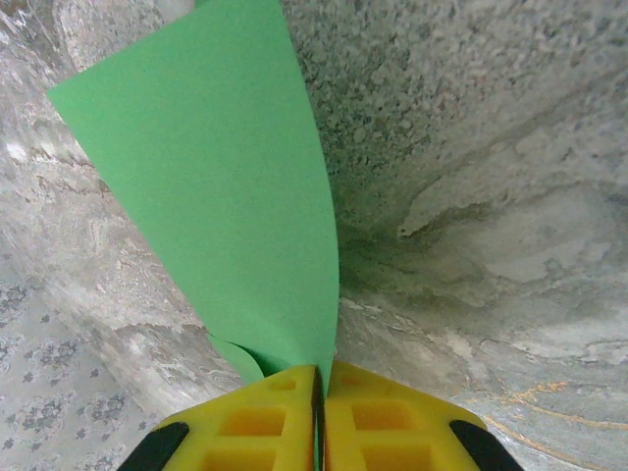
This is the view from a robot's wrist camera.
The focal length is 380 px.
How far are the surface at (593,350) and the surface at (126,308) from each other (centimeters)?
28.7
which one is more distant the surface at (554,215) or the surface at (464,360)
surface at (464,360)
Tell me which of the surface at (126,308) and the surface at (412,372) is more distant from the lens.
surface at (126,308)
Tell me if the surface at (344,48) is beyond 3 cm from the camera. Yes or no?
yes
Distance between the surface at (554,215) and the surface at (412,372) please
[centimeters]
6.7
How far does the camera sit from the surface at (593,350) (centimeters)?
7.4
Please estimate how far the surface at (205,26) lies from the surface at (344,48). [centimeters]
2.8
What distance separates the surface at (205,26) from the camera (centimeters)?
7.4
